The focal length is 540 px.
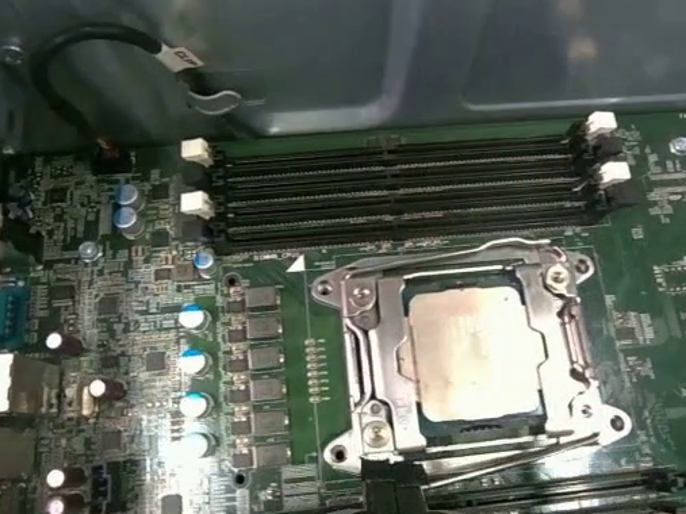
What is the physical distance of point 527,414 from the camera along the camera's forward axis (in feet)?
0.566

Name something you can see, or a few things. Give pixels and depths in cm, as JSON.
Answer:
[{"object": "motherboard", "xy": [280, 355], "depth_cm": 18.2}, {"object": "cpu", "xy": [472, 352], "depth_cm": 17.7}]

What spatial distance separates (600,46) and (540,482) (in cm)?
14.7

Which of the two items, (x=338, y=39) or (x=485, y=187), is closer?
(x=338, y=39)

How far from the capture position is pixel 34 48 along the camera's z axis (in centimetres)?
15.9

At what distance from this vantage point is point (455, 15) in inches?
6.42

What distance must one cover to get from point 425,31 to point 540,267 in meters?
0.088

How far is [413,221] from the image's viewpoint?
7.76 inches

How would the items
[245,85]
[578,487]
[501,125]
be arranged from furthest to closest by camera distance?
[501,125], [245,85], [578,487]

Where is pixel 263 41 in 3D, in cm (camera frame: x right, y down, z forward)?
(-2.5, -6.7, 17.1)

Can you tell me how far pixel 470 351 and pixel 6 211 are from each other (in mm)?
158

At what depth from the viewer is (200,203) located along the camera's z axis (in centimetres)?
18.1

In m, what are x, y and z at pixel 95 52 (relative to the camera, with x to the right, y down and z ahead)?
(-0.073, -0.061, 0.163)

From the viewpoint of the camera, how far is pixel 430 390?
0.567 ft

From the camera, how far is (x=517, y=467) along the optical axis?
0.558 feet

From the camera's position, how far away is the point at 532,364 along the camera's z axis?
0.176 meters

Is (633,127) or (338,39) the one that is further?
(633,127)

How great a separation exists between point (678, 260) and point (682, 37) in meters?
0.078
